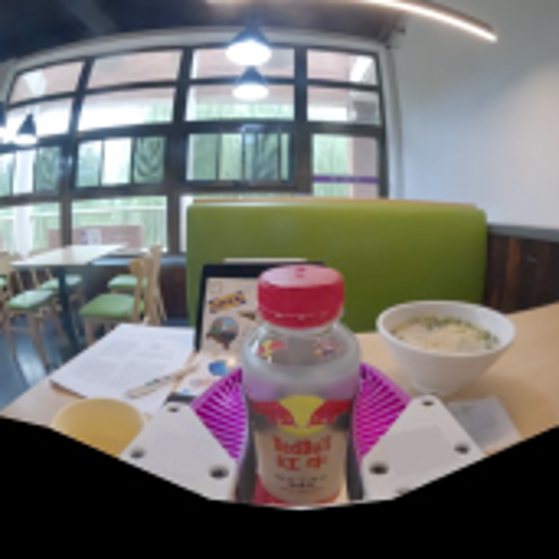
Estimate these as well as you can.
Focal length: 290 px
Q1. Give me the depth of point <276, 142>.
A1. Roughly 104.9 inches from the viewpoint.

Q2. Give me the depth of point <472, 214>.
A2. Roughly 39.9 inches from the viewpoint.

Q3. Give me the depth of point <410, 142>.
A3. Roughly 84.6 inches from the viewpoint.

Q4. Give me the depth of point <116, 312>.
A4. Roughly 62.3 inches from the viewpoint.

Q5. Give me the depth of point <541, 201>.
A5. Roughly 31.8 inches from the viewpoint.

Q6. Give me the depth of point <426, 263>.
A6. Roughly 41.8 inches from the viewpoint.

Q7. How far from the camera would you say point <410, 318> is?
A7. That's 16.4 inches.

Q8. Find the distance between point <541, 201> and point <426, 263>.
A8. Just about 25.6 inches.

